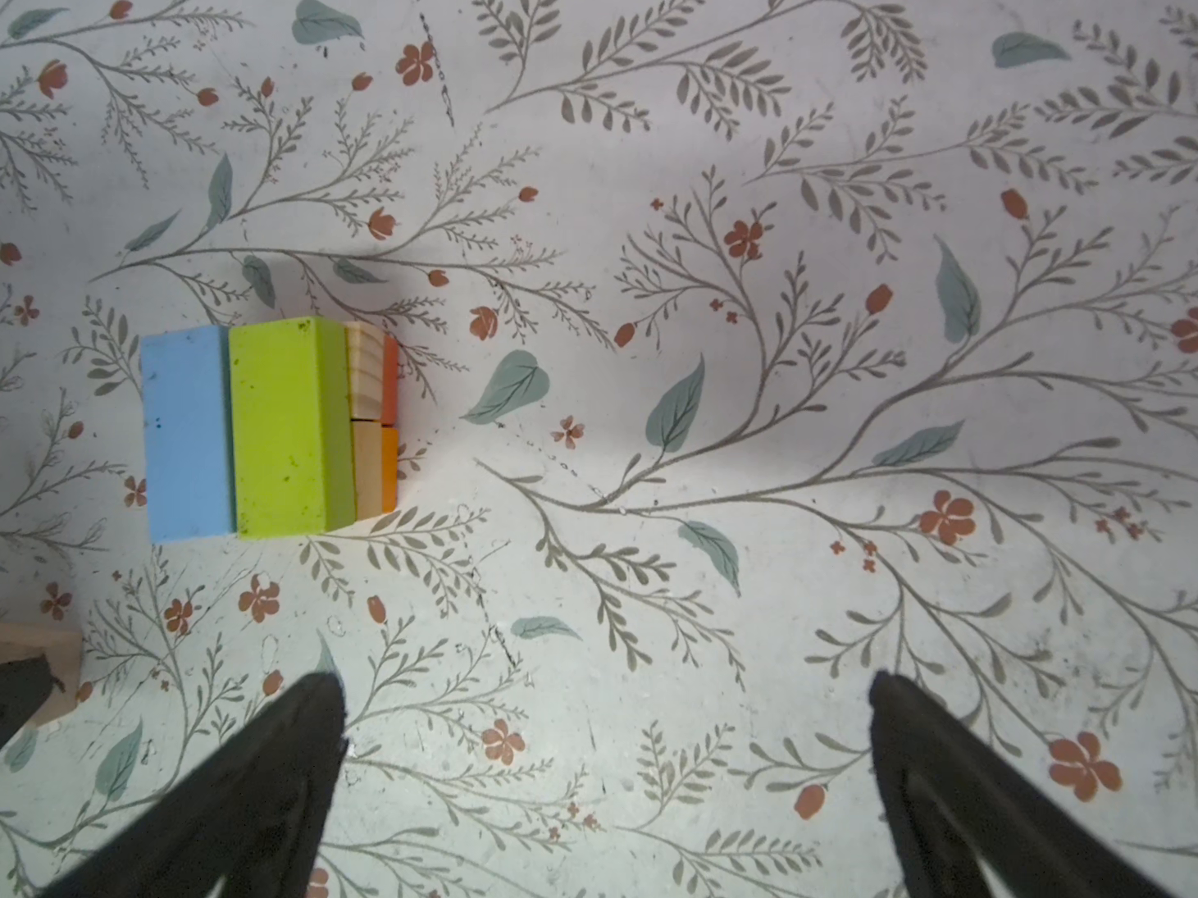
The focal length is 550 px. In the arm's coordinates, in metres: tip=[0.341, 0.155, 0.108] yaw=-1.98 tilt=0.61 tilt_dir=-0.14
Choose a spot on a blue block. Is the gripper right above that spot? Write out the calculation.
Blue block: pixel (184, 360)
Spot straight below the gripper: (652, 588)
Offset right in the image ≈ -0.140 m
Offset up in the image ≈ 0.069 m
Image right, in the arm's axes = (cos(yaw), sin(yaw)) = (cos(-1.98), sin(-1.98)) = (-0.398, -0.917)
Image up, in the arm's axes = (-sin(yaw), cos(yaw)) = (0.917, -0.398)
Move = offset right * image right + offset up * image up = -0.140 * (-0.398, -0.917) + 0.069 * (0.917, -0.398) = (0.119, 0.101) m
Target = tip + move = (0.341, 0.155) + (0.119, 0.101) = (0.460, 0.256) m
Distance to move = sqrt(0.119^2 + 0.101^2) = 0.156 m
Lined up (within 0.02 m)? 0.156 >= 0.02, so no
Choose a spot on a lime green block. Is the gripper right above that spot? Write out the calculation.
Lime green block: pixel (288, 357)
Spot straight below the gripper: (652, 588)
Offset right in the image ≈ -0.103 m
Offset up in the image ≈ 0.069 m
Image right, in the arm's axes = (cos(yaw), sin(yaw)) = (cos(-1.98), sin(-1.98)) = (-0.398, -0.917)
Image up, in the arm's axes = (-sin(yaw), cos(yaw)) = (0.917, -0.398)
Move = offset right * image right + offset up * image up = -0.103 * (-0.398, -0.917) + 0.069 * (0.917, -0.398) = (0.104, 0.067) m
Target = tip + move = (0.341, 0.155) + (0.104, 0.067) = (0.445, 0.222) m
Distance to move = sqrt(0.104^2 + 0.067^2) = 0.124 m
Lined up (within 0.02 m)? 0.124 >= 0.02, so no
